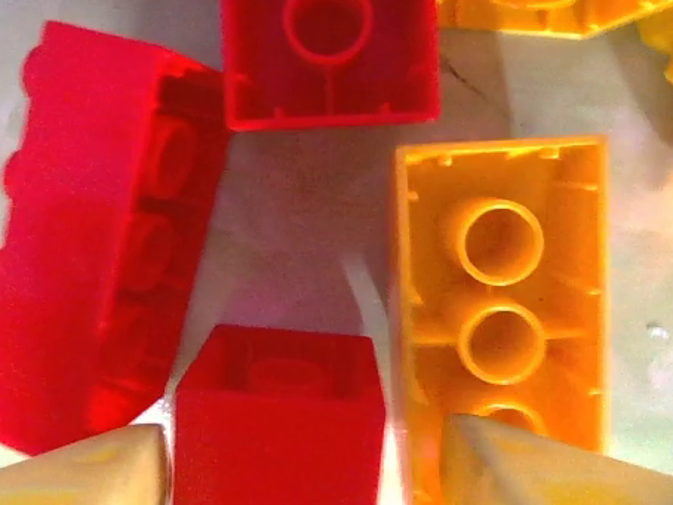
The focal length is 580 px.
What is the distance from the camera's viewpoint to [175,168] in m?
0.09

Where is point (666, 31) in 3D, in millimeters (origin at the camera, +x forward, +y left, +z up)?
(99, -55, 37)

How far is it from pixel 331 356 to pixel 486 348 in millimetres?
26

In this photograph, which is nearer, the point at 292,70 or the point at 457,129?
the point at 292,70

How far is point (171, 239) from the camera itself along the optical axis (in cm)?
9.4

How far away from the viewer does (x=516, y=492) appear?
6.9 cm

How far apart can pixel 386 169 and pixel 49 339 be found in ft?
0.21

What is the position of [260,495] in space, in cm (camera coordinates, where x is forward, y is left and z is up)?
(8.5, 1.1, -3.5)

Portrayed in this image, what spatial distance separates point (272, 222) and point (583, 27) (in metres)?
0.07

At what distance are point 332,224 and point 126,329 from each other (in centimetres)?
4.4

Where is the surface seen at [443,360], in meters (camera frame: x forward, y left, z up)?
(0.100, -0.018, -0.018)

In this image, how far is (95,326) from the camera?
8.1 centimetres

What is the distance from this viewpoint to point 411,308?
9.4 cm

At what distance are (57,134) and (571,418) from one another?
93mm

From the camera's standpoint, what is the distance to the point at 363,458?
0.08 meters

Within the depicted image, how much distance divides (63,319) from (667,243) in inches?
4.29

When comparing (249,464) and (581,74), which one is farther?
(581,74)

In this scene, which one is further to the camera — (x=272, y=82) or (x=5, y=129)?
(x=5, y=129)

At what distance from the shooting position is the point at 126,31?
0.10m

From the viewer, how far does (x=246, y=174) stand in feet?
0.36

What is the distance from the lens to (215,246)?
0.11 meters
